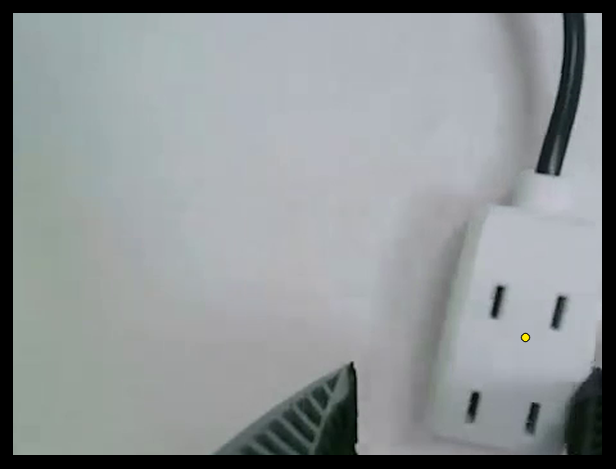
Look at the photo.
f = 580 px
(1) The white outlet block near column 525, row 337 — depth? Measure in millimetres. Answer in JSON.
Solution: {"estimate_mm": 128}
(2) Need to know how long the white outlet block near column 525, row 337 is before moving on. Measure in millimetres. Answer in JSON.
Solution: {"estimate_mm": 53}
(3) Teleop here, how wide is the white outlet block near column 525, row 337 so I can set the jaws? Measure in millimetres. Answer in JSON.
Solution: {"estimate_mm": 33}
